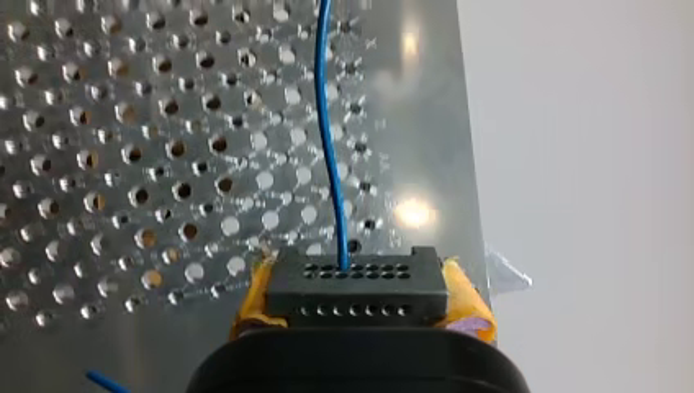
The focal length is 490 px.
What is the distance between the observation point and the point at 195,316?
0.797 ft

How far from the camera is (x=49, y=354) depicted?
232mm

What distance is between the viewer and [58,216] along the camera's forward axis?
23.1 centimetres

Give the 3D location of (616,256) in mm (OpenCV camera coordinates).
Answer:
(163, 28, 301)

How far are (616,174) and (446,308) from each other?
239 mm

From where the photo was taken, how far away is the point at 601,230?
29.9cm

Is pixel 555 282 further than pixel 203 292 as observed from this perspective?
Yes

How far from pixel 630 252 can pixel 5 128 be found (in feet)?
1.130

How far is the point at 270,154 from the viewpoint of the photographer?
247 millimetres

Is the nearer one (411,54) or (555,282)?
(411,54)

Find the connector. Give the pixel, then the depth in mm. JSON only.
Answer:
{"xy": [352, 284], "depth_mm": 110}

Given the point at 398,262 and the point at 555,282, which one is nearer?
the point at 398,262

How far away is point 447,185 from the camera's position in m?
0.264

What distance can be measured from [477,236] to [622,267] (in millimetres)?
106

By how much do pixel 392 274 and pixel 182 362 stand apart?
0.554 ft

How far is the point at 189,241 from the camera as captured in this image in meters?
0.241

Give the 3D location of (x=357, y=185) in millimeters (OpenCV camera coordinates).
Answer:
(4, -13, 255)

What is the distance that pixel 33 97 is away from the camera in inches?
8.95
